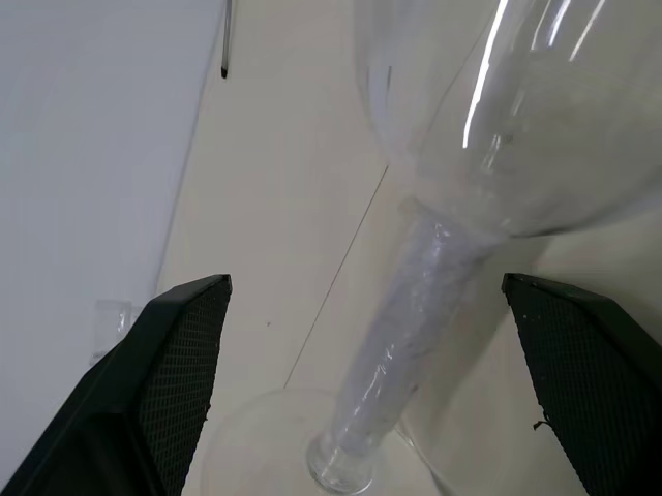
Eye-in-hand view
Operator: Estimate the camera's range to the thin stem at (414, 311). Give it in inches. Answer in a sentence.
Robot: The camera sees the thin stem at (414, 311) at a depth of 4.7 inches.
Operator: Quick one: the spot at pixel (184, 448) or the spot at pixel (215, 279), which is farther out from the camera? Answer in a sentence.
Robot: In this photo, of the spot at pixel (215, 279) and the spot at pixel (184, 448), the more distant one is the spot at pixel (215, 279).
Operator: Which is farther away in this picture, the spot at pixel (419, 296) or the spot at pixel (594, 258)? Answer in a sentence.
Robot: Between the spot at pixel (594, 258) and the spot at pixel (419, 296), the one that lies farther from the camera is the spot at pixel (419, 296).
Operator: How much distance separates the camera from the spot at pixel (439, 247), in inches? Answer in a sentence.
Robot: Seen from the camera, the spot at pixel (439, 247) lies at a depth of 4.2 inches.
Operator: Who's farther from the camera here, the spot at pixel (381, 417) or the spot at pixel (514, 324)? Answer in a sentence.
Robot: Of the spot at pixel (381, 417) and the spot at pixel (514, 324), the one with the larger depth is the spot at pixel (381, 417).
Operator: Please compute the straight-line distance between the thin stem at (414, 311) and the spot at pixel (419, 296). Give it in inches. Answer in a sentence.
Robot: Going straight from the thin stem at (414, 311) to the spot at pixel (419, 296) covers 0.2 inches.
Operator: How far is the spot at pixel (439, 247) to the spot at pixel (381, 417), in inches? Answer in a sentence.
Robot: The estimated distance from the spot at pixel (381, 417) to the spot at pixel (439, 247) is 2.7 inches.
